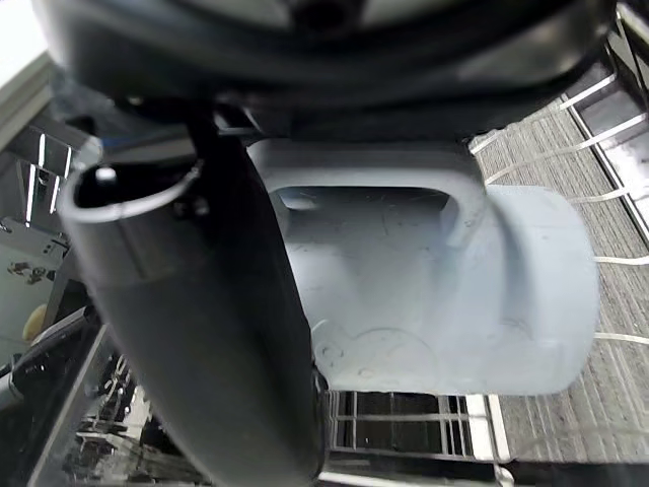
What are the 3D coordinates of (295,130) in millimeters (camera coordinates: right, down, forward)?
(-6, -23, 59)

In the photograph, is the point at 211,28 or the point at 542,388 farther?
the point at 542,388

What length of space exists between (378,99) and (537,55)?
0.025 metres

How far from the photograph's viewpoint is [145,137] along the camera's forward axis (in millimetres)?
47

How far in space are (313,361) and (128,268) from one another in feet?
0.174

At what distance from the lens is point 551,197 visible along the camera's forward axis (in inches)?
3.94

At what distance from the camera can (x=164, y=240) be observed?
0.149 ft

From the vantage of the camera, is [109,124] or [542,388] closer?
[109,124]

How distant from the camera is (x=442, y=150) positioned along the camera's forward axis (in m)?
0.068

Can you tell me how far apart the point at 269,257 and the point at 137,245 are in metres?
0.022

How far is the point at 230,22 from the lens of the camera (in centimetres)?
4.0

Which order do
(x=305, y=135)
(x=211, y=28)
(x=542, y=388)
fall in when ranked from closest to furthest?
(x=211, y=28)
(x=305, y=135)
(x=542, y=388)

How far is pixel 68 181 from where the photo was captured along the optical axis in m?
0.046

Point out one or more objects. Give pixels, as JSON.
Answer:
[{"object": "cup", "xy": [436, 303]}]

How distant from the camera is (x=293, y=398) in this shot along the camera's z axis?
0.228 feet

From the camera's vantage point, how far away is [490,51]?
0.149ft

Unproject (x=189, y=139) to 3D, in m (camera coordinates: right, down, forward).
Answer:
(-0.021, -0.017, 0.047)

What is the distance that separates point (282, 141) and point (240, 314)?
3.6 centimetres
